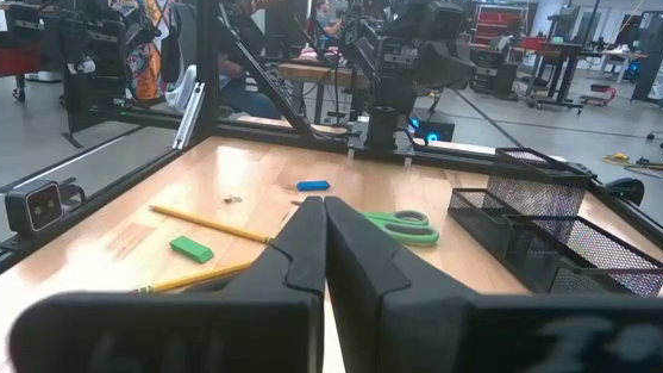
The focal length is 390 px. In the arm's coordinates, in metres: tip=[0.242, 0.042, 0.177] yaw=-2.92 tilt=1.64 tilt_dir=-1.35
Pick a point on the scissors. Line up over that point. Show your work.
Scissors: pixel (405, 224)
Spot straight below the gripper: below the picture
Gap right in the picture ≈ 0.153 m
Gap up in the picture ≈ 0.347 m
Picture right, in the arm's axes = (cos(yaw), sin(yaw)) = (cos(-2.92), sin(-2.92)) = (-0.976, -0.220)
Picture up, in the arm's axes = (-sin(yaw), cos(yaw)) = (0.220, -0.976)
Move = gap right × picture right + gap up × picture up = 0.153 × (-0.976, -0.220) + 0.347 × (0.220, -0.976) = (-0.073, -0.372) m
Goal = tip + move = (0.242, 0.042) + (-0.073, -0.372) = (0.169, -0.330) m
Length of the move = √((-0.073)² + (-0.372)²) = 0.379 m
Lined up before the move (within 0.02 m)? 0.379 ≥ 0.02, so no
